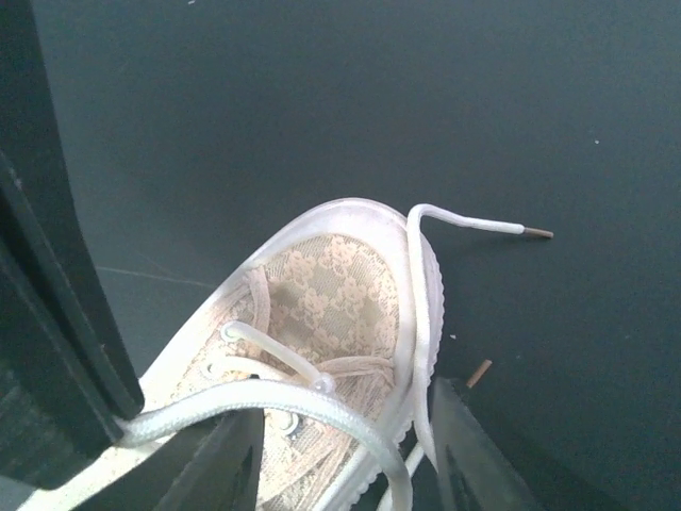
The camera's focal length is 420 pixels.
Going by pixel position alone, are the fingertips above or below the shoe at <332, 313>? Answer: below
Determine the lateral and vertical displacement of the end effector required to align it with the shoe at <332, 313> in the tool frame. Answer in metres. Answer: left: 0.006m, down: 0.027m
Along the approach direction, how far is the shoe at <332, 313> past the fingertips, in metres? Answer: ~0.076m
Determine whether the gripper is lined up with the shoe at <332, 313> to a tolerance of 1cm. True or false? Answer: false
